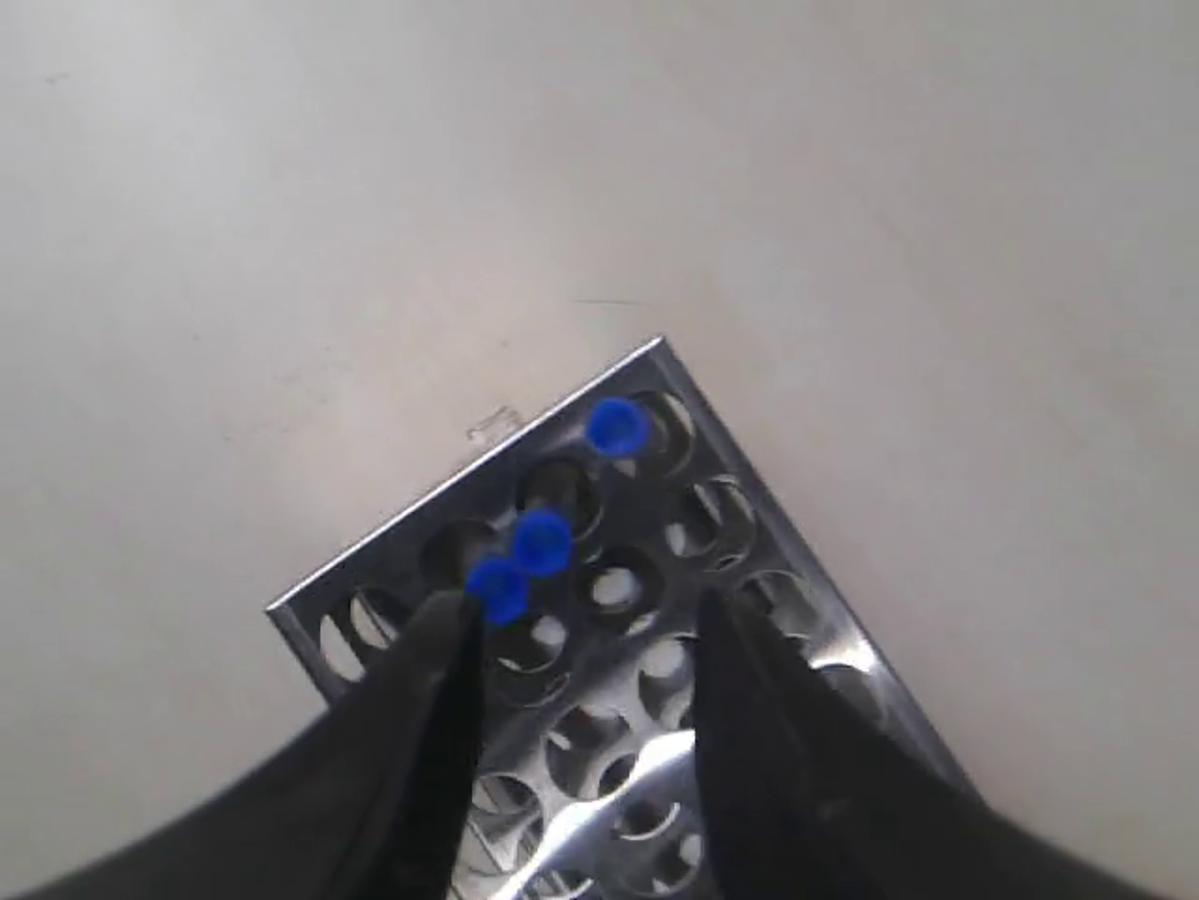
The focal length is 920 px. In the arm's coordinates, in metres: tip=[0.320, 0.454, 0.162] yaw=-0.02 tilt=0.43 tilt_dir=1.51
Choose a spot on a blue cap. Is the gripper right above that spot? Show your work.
Blue cap: at (538, 533)
Spot straight below the gripper: (578, 578)
Offset right in the picture ≈ -0.008 m
Offset up in the picture ≈ 0.013 m
Picture right, in the arm's axes = (cos(yaw), sin(yaw)) = (cos(-0.02), sin(-0.02)) = (1.000, -0.020)
Picture up, in the arm's axes = (-sin(yaw), cos(yaw)) = (0.020, 1.000)
Move = offset right × picture right + offset up × picture up = -0.008 × (1.000, -0.020) + 0.013 × (0.020, 1.000) = (-0.008, 0.013) m
New position = tip + move = (0.320, 0.454) + (-0.008, 0.013) = (0.312, 0.467) m
Length of the move = √((-0.008)² + 0.013²) = 0.015 m
Lined up (within 0.02 m)? 0.015 < 0.02, so yes
